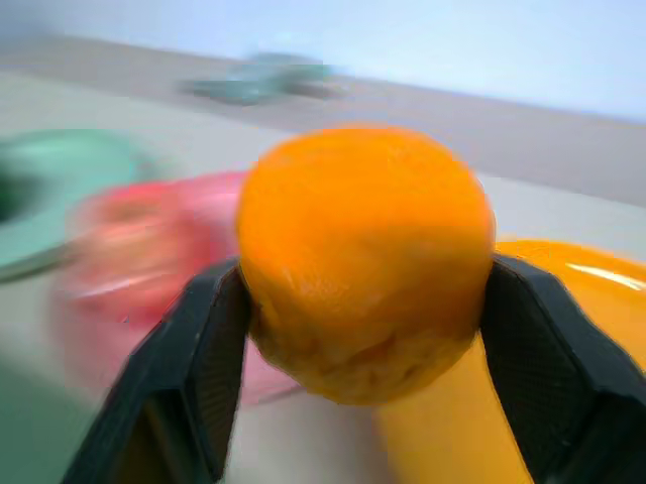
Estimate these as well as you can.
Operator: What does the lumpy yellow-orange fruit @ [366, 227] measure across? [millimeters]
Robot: about 51 mm
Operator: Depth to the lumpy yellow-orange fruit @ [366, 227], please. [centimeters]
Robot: about 7.4 cm
